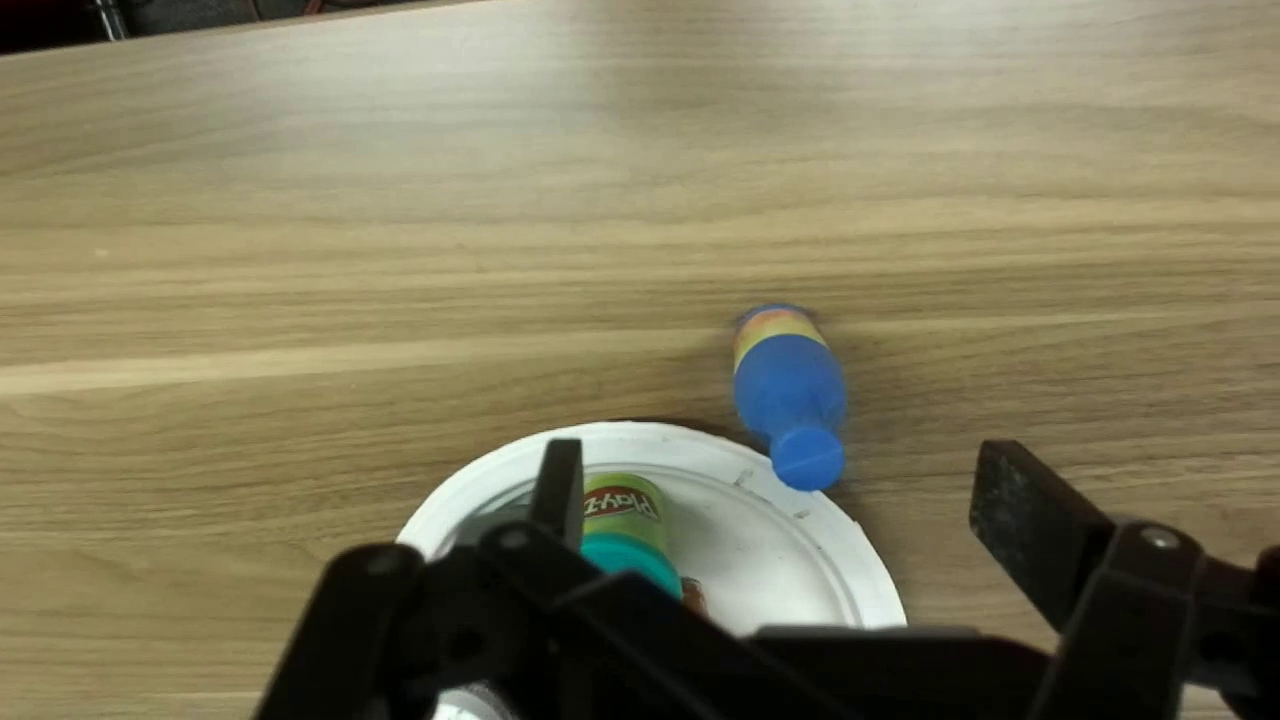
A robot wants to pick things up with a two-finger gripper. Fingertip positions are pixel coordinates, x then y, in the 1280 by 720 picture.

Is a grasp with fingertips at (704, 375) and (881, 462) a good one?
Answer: Yes

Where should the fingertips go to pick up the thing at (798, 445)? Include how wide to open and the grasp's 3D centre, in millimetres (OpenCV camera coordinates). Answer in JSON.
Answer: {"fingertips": [[682, 435], [907, 386]], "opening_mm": 61, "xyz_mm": [40, 13, 197]}

